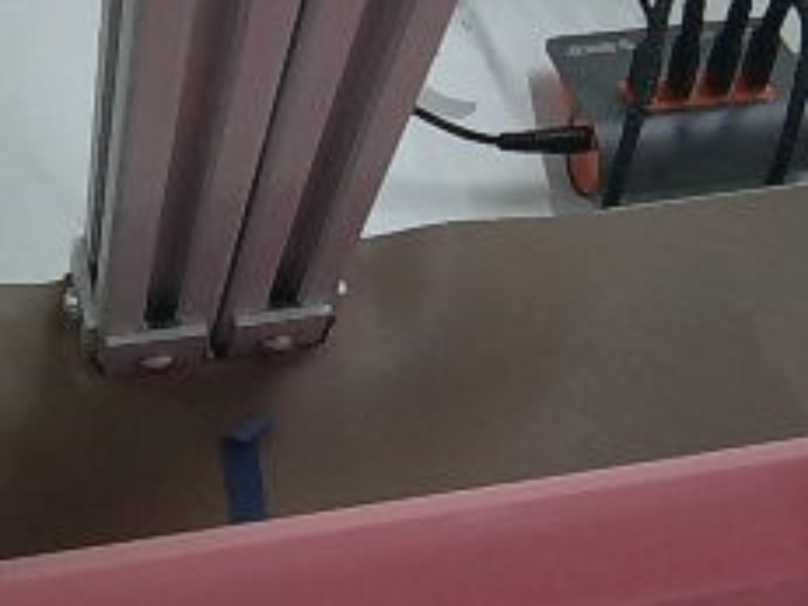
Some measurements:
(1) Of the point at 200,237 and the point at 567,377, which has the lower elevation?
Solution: The point at 567,377
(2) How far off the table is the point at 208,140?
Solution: 4.4 in
